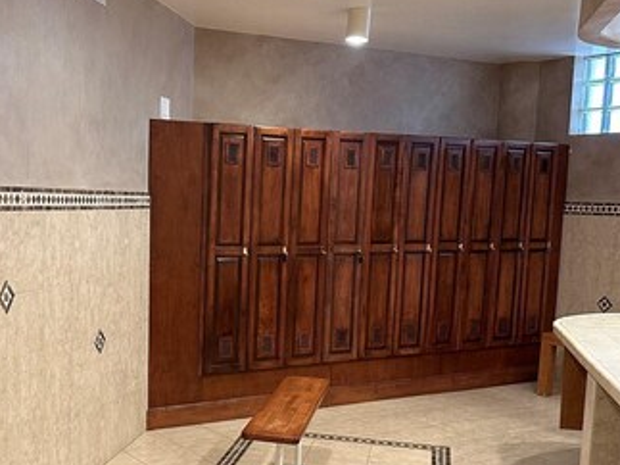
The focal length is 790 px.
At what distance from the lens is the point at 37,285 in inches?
128

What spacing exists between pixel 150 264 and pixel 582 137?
374cm

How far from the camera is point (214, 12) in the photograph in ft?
17.2

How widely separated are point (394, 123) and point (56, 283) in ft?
12.8

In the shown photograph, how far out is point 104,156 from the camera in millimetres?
3984

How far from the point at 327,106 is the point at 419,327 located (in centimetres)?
186

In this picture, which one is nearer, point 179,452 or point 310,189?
point 179,452

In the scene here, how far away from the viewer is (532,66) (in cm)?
710

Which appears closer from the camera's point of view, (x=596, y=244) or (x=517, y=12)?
(x=517, y=12)

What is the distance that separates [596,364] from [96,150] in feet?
8.01

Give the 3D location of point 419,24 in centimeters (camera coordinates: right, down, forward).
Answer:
(71, -139, 565)

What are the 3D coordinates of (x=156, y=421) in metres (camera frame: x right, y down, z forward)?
(-0.95, 1.18, 4.77)

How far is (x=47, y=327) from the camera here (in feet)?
11.0

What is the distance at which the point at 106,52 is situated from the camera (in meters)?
4.01

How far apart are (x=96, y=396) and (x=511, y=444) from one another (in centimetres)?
256

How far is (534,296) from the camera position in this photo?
6512mm

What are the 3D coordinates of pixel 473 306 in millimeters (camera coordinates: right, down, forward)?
(1221, 574, 6196)

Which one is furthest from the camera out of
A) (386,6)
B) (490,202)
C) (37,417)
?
(490,202)

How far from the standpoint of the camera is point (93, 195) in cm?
383

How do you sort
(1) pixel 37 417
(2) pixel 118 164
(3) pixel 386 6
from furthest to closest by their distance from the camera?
1. (3) pixel 386 6
2. (2) pixel 118 164
3. (1) pixel 37 417

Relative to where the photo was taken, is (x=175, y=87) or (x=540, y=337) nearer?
(x=175, y=87)

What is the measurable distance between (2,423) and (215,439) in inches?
73.8

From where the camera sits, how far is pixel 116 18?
4146 millimetres
